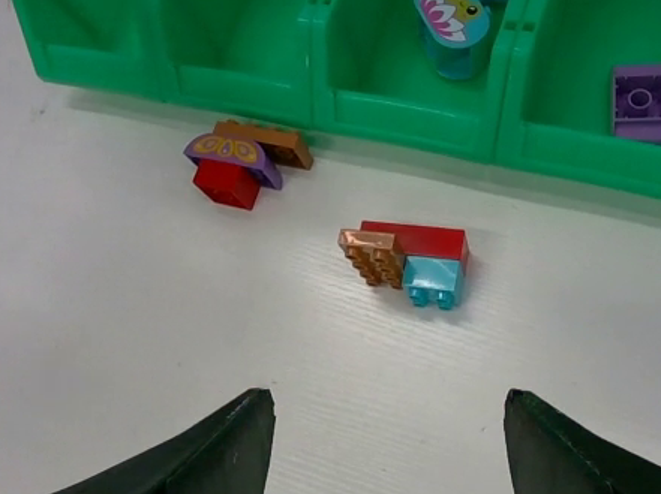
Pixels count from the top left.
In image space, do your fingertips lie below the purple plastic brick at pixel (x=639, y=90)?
yes

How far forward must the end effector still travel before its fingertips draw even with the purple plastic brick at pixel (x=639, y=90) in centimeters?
25.2 cm

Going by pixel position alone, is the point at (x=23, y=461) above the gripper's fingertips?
no

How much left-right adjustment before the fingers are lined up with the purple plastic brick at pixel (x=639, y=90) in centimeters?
right 14.9 cm

